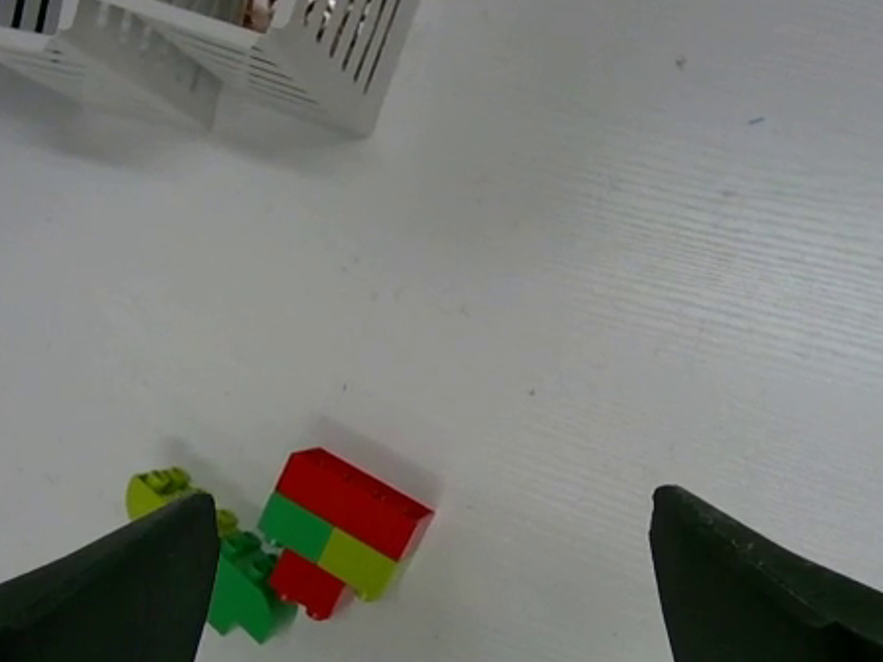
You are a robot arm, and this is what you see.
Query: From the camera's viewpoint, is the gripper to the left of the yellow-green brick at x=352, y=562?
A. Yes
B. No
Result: B
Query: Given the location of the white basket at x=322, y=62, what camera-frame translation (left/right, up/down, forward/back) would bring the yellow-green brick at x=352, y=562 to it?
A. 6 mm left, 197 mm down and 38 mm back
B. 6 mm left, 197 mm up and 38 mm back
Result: B
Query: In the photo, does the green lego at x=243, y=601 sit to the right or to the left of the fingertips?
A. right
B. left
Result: B
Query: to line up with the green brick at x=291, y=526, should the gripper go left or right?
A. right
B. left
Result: B
